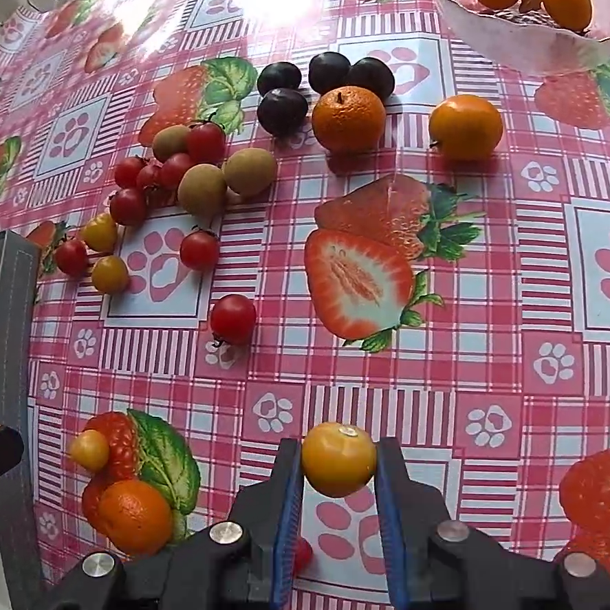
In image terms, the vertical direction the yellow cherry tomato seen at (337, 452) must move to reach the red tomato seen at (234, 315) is up.
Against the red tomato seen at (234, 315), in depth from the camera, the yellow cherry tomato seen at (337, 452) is closer.
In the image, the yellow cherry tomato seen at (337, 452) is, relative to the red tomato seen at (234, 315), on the right.
